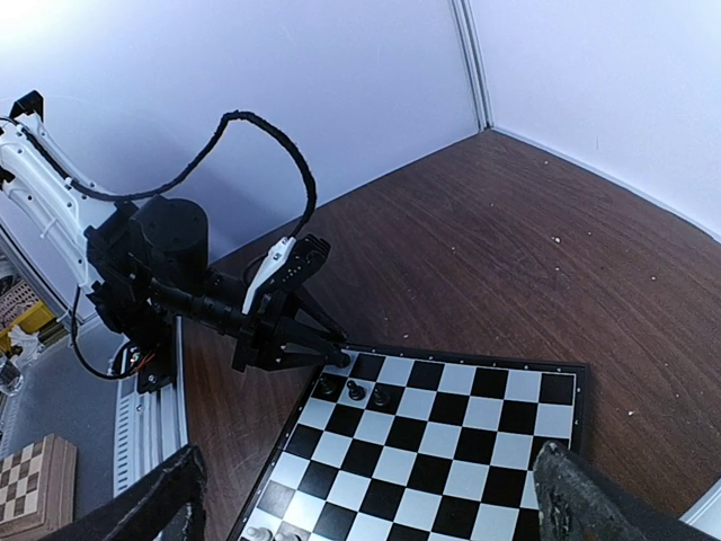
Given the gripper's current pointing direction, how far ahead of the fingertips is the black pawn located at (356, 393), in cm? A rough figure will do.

about 22 cm

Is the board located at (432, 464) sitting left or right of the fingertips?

right

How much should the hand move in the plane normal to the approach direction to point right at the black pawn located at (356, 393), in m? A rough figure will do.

left: 0.01 m, down: 0.17 m

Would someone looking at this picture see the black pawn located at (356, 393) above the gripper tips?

yes

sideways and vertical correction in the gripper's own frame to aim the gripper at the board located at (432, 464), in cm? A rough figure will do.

right: 5 cm, down: 18 cm

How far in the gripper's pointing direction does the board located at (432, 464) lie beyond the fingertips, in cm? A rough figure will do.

about 14 cm

